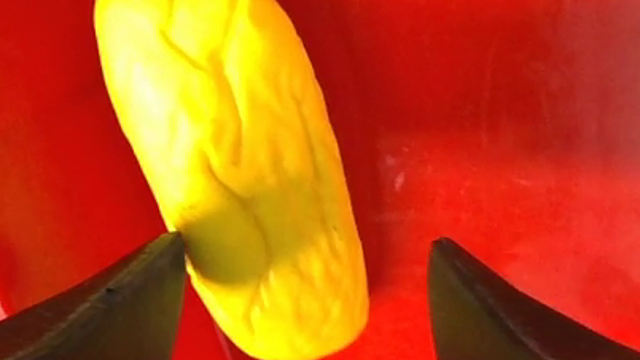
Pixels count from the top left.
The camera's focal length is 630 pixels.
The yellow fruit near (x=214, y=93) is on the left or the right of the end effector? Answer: left
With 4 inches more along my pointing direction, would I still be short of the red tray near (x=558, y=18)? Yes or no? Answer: No
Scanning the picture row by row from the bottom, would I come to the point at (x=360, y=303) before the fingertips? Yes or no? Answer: Yes
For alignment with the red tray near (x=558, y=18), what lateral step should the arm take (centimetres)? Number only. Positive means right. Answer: +6
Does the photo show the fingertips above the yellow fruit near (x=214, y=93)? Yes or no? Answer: No
